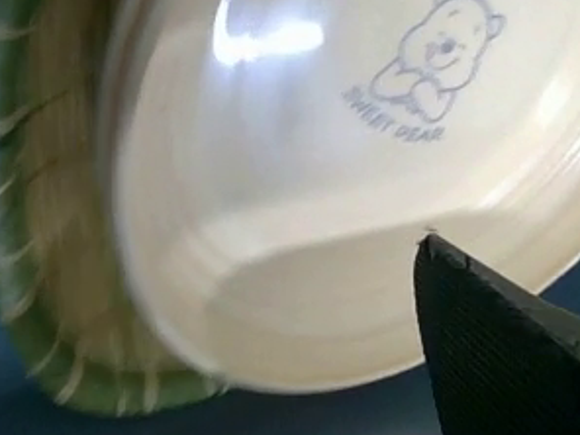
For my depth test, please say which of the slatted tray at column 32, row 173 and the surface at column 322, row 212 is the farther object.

Farther: the surface at column 322, row 212

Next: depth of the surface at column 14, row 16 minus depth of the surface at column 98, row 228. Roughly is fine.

-0.06 m.

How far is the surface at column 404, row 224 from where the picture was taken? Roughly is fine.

Maybe 0.24 m.

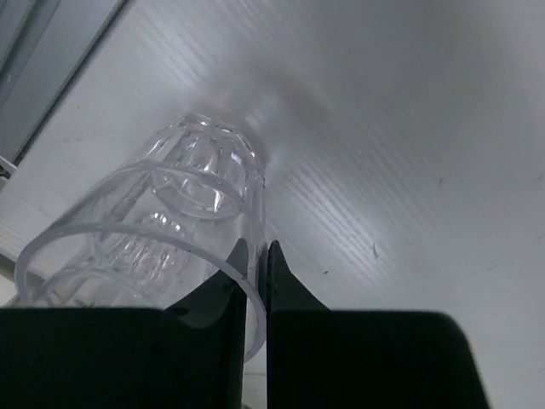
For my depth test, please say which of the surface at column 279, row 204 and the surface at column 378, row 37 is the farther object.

Farther: the surface at column 279, row 204

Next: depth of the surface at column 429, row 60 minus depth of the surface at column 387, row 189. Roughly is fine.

-0.04 m.

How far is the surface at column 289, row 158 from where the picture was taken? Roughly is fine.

Maybe 0.17 m.

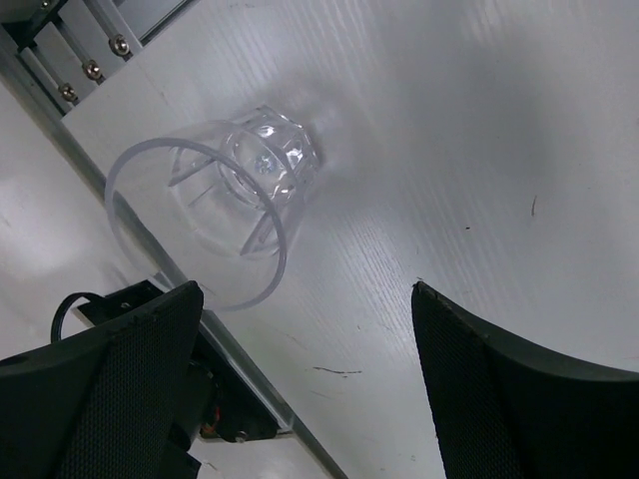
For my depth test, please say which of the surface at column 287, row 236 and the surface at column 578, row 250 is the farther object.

Farther: the surface at column 287, row 236

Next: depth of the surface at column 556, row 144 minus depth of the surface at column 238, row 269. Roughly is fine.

-0.10 m.

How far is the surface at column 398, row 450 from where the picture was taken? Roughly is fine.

Maybe 0.36 m.

